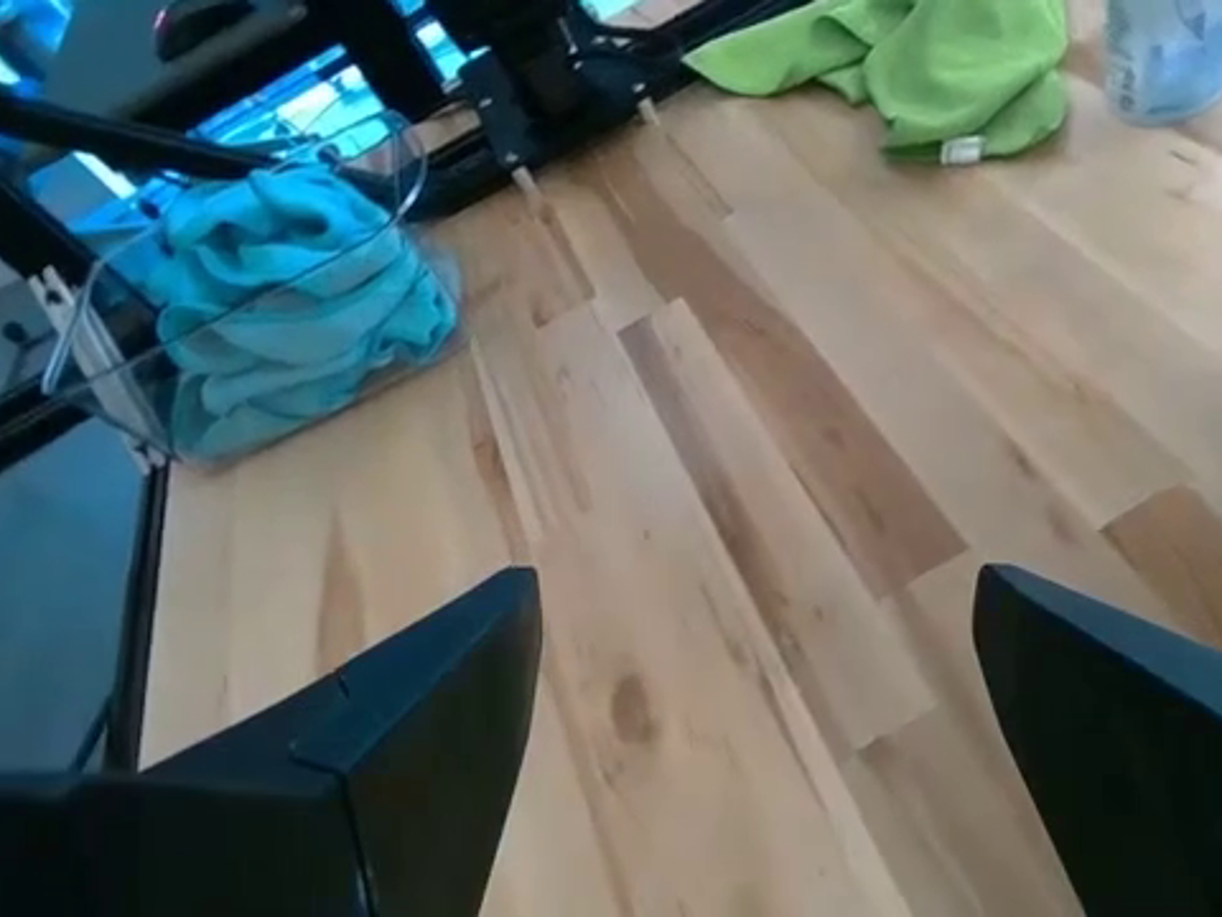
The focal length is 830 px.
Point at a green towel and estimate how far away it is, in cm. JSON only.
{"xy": [948, 62], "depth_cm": 49.2}
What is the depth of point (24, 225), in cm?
54.1
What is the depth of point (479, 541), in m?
0.43
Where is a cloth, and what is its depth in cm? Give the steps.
Position in the image: (299, 294)
Opposite edges: (163, 345), (405, 236)
Span in the image = sqrt((405 - 163)**2 + (345 - 236)**2) = 265 px
Physical span ~ 15.2 cm
Depth = focal length * physical span / span in the image = 830 * 15.2 / 265 = 47.6 cm
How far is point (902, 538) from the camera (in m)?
0.35
